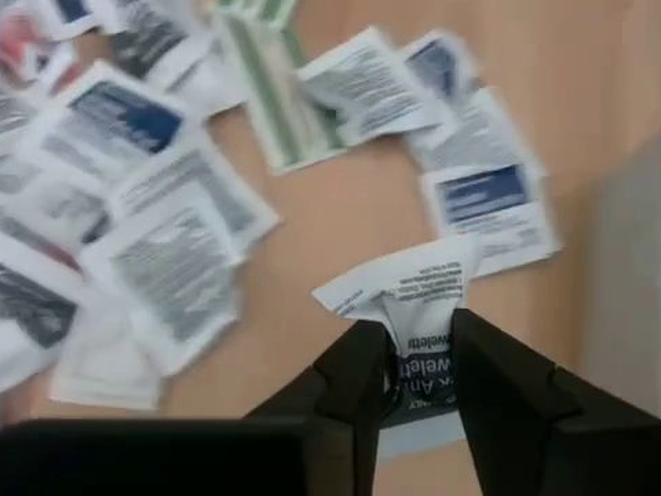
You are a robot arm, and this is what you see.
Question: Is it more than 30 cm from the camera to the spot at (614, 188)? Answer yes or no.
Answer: no

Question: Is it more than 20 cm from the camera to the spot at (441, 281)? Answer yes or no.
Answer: no

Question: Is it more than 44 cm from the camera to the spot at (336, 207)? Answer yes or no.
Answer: no

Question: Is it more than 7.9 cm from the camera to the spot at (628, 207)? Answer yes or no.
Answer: yes

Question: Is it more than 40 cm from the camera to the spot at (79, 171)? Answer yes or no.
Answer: no

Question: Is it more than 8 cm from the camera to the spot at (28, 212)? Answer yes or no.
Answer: yes

